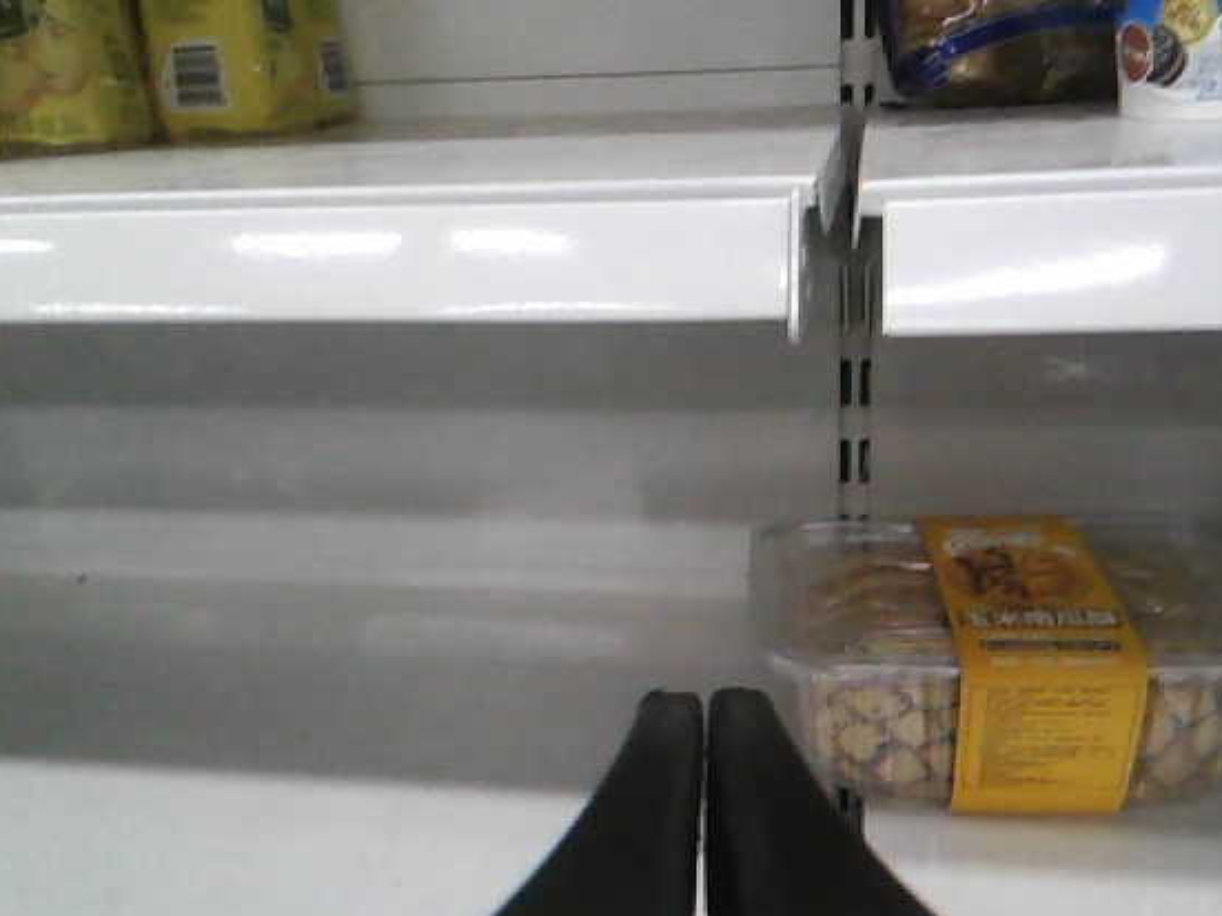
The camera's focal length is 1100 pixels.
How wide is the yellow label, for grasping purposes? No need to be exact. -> 0.07 m
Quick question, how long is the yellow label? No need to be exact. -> 0.15 m
